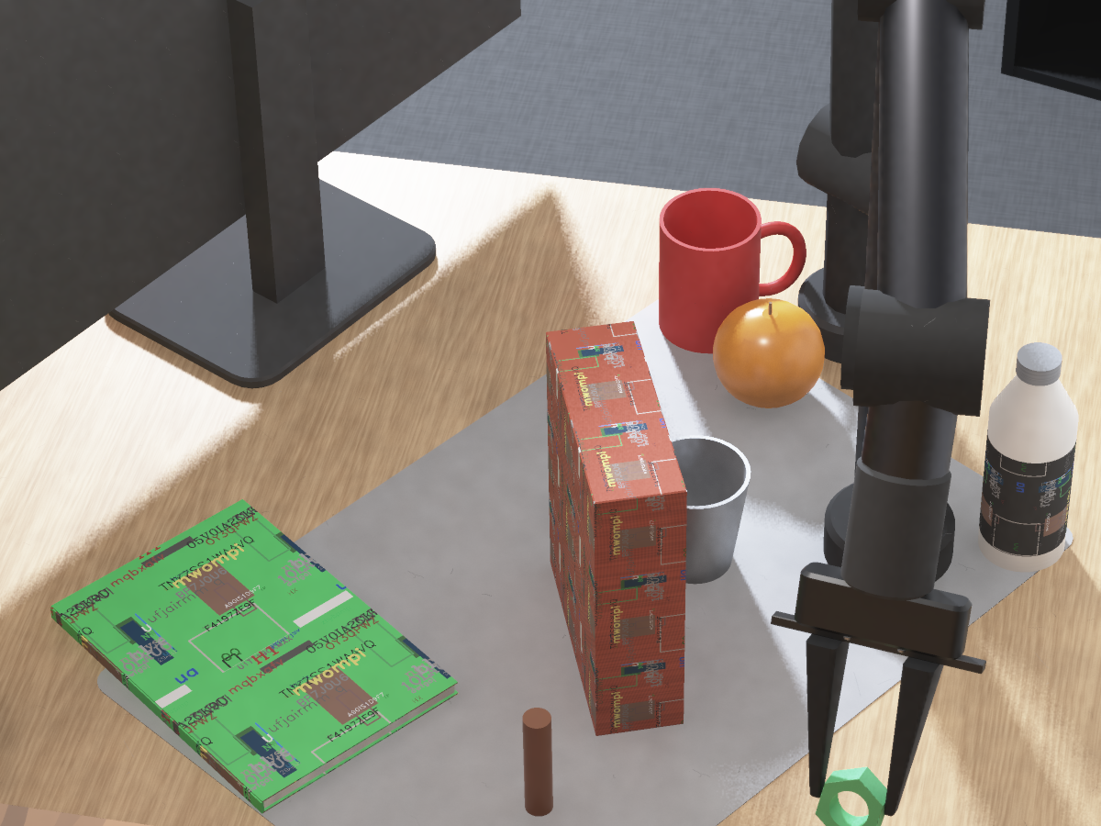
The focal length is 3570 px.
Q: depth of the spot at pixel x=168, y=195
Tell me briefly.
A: Relative to the camera, the spot at pixel x=168, y=195 sits at a depth of 2.57m.
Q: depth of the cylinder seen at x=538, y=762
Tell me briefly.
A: Relative to the camera, the cylinder seen at x=538, y=762 sits at a depth of 2.28m.
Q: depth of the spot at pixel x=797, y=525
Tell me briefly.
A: Relative to the camera, the spot at pixel x=797, y=525 sits at a depth of 2.51m.
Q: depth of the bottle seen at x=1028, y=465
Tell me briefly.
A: Relative to the camera, the bottle seen at x=1028, y=465 sits at a depth of 2.41m.
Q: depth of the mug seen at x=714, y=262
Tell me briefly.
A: Relative to the camera, the mug seen at x=714, y=262 sits at a depth of 2.60m.
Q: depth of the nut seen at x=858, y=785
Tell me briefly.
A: Relative to the camera, the nut seen at x=858, y=785 sits at a depth of 2.18m.
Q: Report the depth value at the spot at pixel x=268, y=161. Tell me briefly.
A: Looking through the camera, the spot at pixel x=268, y=161 is about 2.61m away.
